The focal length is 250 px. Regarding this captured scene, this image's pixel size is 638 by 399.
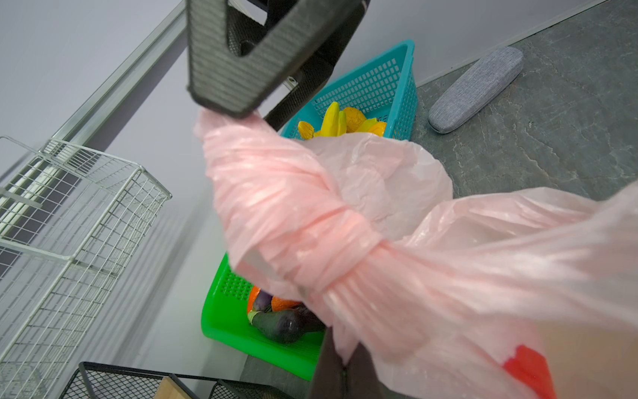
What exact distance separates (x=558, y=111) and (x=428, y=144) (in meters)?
0.177

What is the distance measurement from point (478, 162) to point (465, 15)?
30.7 centimetres

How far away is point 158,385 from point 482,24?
29.15 inches

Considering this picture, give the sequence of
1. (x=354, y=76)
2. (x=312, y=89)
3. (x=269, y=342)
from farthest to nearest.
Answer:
(x=354, y=76), (x=269, y=342), (x=312, y=89)

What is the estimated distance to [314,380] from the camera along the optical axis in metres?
0.070

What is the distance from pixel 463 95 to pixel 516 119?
0.088 m

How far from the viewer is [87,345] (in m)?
0.390

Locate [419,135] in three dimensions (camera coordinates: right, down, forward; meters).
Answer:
(0.190, -0.112, 0.459)

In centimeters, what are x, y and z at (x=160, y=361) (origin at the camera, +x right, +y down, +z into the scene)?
(-25.7, 24.8, 44.2)

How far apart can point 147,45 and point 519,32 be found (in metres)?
0.658

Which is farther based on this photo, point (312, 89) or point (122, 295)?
point (122, 295)

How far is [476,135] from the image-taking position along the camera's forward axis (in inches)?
14.75

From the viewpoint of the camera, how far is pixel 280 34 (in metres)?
0.069

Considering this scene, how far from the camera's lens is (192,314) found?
484 millimetres

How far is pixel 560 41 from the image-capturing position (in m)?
0.352

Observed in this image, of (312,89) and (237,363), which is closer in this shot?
(312,89)

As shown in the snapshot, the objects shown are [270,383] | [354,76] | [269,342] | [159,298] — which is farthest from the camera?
[354,76]

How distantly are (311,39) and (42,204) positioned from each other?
0.470 metres

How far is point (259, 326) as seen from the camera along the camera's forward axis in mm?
407

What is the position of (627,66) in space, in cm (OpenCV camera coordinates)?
(37.4, -15.1, 27.2)

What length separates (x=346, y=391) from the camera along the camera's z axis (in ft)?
0.219

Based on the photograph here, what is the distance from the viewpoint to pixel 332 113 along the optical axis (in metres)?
0.516

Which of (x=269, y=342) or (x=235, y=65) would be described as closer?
(x=235, y=65)
